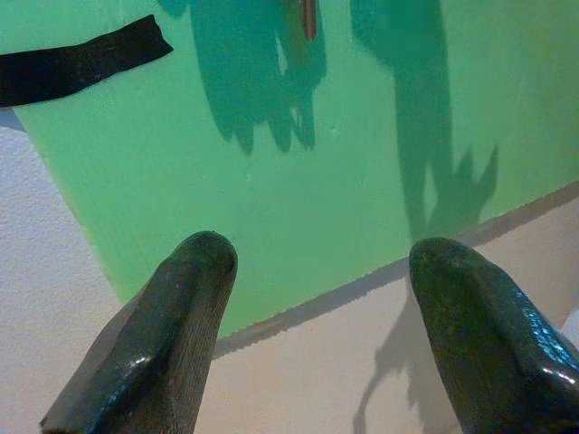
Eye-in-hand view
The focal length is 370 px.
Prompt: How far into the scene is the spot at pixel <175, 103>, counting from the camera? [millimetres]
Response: 169 mm

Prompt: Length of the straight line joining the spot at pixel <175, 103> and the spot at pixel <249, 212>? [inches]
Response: 2.8 in

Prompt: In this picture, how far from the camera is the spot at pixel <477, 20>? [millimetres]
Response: 220 mm

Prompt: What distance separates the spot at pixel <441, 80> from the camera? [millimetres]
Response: 229 mm

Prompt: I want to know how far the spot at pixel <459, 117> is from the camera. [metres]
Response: 0.249 m

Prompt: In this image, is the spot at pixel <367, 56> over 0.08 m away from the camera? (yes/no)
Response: yes

